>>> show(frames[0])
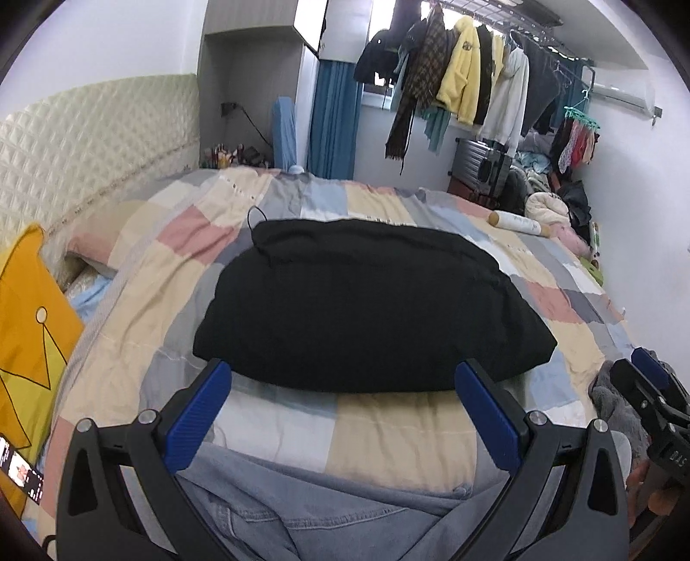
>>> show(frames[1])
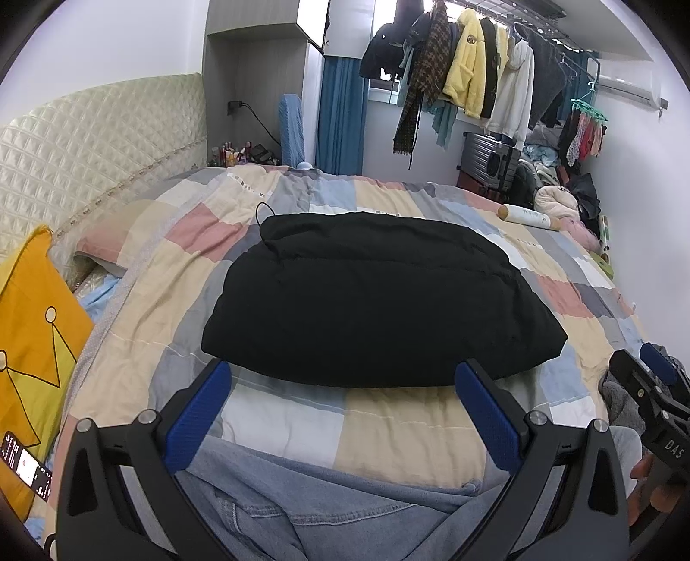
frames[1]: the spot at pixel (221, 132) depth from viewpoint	121 cm
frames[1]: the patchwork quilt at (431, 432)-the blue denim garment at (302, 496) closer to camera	the blue denim garment
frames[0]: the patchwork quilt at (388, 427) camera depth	33 cm
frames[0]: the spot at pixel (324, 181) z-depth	103 cm
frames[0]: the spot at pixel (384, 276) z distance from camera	35 cm
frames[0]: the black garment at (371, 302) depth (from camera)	32 cm
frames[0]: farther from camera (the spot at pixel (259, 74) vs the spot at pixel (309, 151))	the spot at pixel (309, 151)
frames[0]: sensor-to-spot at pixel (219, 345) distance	29 cm
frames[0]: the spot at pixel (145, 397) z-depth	29 cm
